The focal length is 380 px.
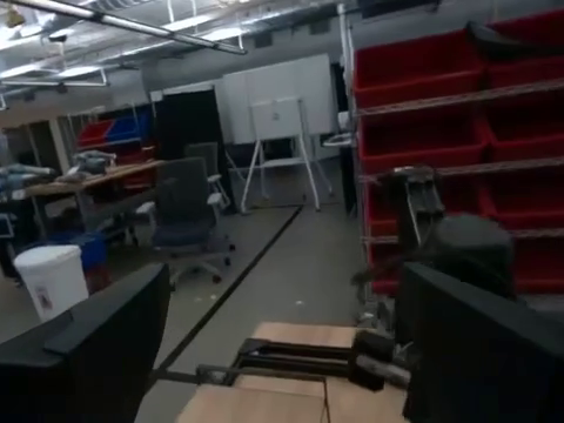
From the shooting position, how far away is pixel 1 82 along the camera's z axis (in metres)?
5.567

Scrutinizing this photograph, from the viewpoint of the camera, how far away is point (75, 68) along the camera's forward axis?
5.725 metres

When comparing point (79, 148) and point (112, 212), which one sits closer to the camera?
point (112, 212)

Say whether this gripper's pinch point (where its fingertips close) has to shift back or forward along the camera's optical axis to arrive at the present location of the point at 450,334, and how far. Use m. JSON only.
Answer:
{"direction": "back", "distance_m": 0.021}

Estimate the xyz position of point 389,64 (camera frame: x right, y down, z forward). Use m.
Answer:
(0.542, -0.748, 1.968)

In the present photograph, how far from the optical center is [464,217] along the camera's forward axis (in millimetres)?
376

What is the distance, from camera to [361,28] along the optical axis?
7.979ft

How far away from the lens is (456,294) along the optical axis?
0.087m

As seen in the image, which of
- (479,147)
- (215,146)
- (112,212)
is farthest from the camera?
(215,146)

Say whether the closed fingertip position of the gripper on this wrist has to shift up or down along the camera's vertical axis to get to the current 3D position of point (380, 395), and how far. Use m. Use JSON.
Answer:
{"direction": "down", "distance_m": 0.326}

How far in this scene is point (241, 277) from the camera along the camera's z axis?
3.294 meters

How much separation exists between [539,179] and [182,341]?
7.222 ft

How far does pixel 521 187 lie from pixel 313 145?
12.162 ft

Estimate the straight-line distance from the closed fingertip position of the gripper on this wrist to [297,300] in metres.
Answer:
2.743

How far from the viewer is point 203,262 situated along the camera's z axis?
3.464 m

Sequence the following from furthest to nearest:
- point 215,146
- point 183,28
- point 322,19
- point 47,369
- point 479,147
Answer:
point 322,19 → point 183,28 → point 215,146 → point 479,147 → point 47,369

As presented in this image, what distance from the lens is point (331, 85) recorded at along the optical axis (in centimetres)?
514.6

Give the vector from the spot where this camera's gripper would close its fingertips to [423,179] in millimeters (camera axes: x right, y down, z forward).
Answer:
(200, -67, 452)

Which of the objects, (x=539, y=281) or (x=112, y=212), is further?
(x=112, y=212)

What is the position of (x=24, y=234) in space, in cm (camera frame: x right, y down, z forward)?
(-259.9, 23.0, 363.7)

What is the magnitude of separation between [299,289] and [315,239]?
1115mm

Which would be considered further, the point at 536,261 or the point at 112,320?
the point at 536,261

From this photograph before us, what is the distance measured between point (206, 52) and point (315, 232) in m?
3.626

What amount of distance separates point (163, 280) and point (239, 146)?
18.509 feet

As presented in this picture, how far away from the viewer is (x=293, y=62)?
5164mm

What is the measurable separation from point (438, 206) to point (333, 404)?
0.435 metres

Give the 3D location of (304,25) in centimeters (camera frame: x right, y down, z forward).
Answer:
(33.3, -277.0, 569.0)
